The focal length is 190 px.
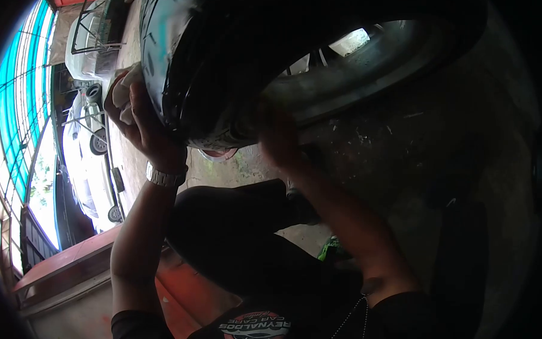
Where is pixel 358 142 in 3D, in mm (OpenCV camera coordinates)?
(281, -87, 541)

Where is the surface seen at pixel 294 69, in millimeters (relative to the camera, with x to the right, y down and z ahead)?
(61, -252, 417)

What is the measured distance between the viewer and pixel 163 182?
0.680 feet

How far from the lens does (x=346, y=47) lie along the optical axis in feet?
1.252

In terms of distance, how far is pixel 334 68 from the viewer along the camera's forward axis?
0.408 m

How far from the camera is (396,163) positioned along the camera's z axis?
1.572 ft

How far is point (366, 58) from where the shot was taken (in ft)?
1.141

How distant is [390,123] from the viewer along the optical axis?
46.7 centimetres

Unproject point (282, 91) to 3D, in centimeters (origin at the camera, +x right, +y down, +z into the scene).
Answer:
(2.2, -14.0, 31.2)

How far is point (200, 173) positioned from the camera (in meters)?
1.046

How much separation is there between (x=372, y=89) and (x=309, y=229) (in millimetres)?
580

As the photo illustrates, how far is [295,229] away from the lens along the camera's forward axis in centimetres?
77.2

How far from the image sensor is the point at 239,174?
86.3cm
